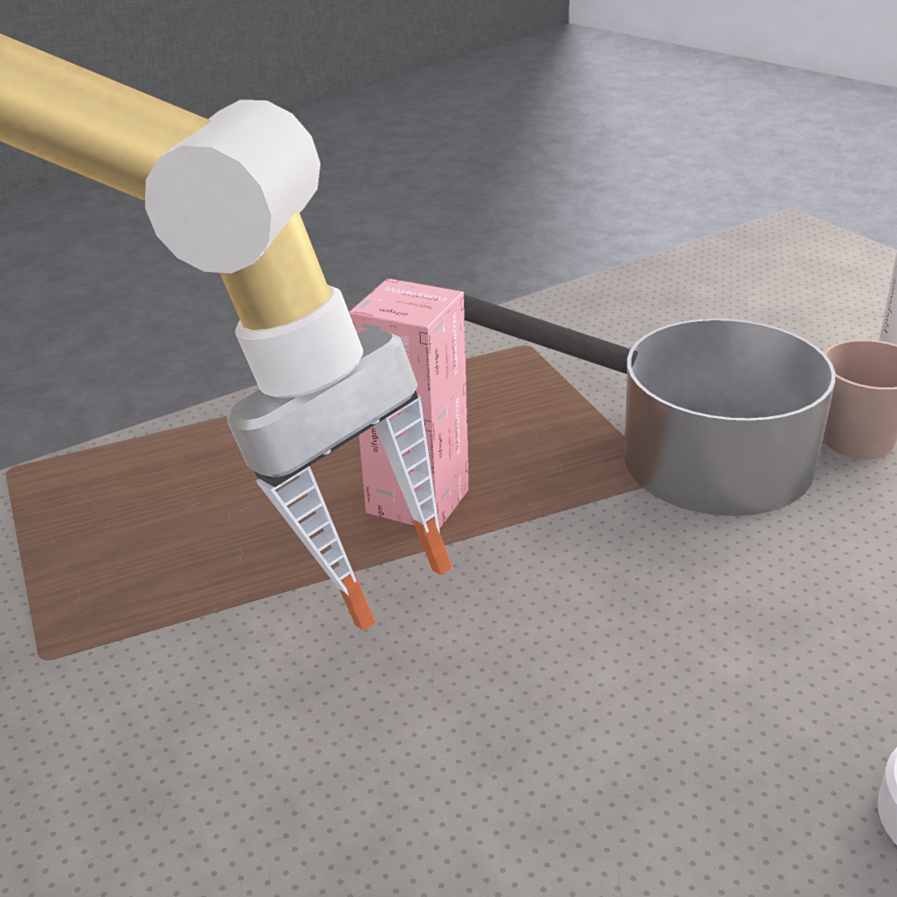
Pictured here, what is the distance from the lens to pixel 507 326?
1.007 metres

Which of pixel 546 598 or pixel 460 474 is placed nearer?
pixel 546 598

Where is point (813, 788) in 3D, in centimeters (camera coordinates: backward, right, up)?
(-71.4, 22.7, -21.2)

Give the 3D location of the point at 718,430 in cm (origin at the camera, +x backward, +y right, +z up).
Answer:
(-89.9, 21.1, 1.4)

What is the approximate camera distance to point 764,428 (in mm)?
894

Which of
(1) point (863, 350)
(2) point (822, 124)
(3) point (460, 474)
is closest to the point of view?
(3) point (460, 474)

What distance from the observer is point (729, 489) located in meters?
0.929

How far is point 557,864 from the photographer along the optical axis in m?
0.674

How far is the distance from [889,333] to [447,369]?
0.478 meters

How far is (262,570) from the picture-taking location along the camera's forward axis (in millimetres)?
906

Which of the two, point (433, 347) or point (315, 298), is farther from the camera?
point (433, 347)

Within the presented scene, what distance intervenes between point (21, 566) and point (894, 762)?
2.167 ft

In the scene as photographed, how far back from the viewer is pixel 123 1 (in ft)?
10.868

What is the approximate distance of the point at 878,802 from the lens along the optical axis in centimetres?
69.6

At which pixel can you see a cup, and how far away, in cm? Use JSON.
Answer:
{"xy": [863, 406], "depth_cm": 96.9}

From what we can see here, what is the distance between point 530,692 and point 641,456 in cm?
26.3

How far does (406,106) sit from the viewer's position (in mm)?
3881

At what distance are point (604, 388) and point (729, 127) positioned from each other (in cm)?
274.8
